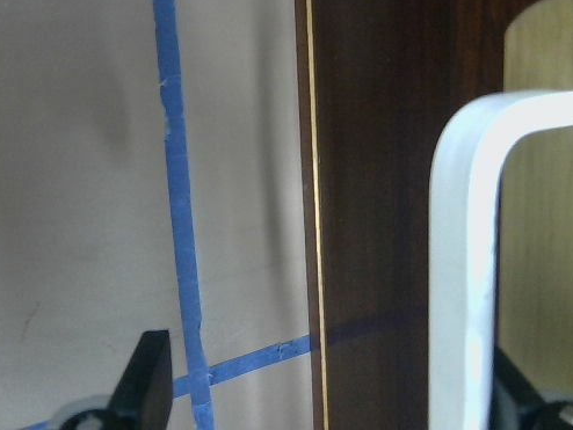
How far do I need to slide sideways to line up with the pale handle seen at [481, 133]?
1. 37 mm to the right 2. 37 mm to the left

1. 37 mm to the right

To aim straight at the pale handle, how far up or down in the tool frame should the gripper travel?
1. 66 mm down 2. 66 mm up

2. 66 mm up

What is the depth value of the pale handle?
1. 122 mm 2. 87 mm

1. 122 mm

